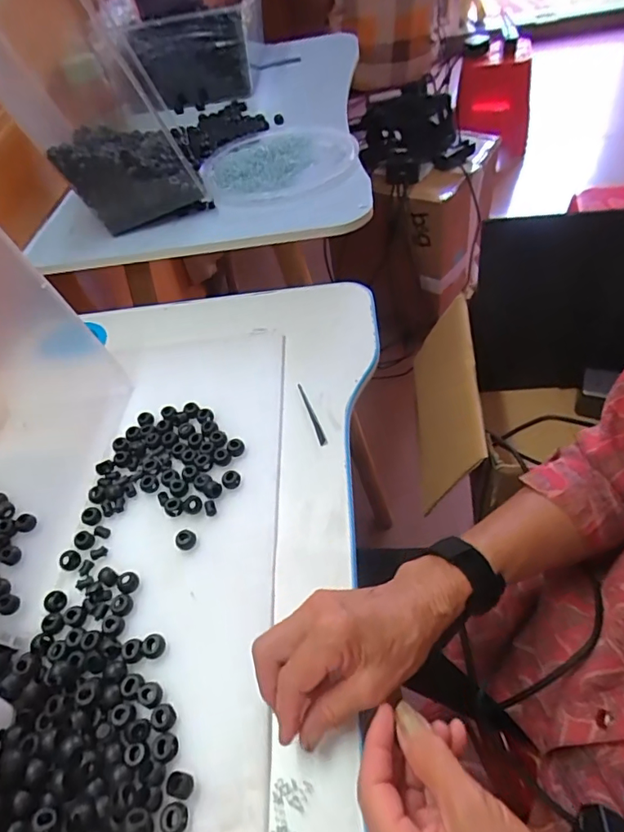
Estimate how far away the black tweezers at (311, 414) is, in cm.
54.2
